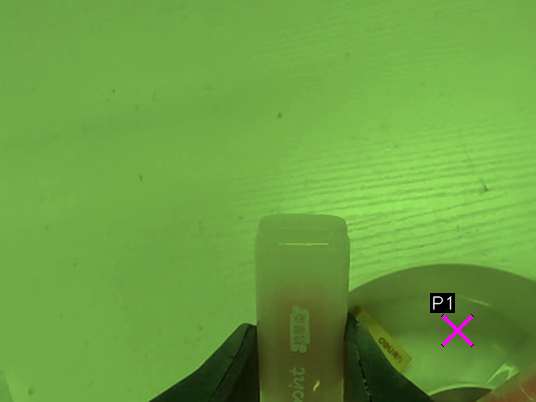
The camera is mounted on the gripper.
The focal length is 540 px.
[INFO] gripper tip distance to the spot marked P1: 144 mm.
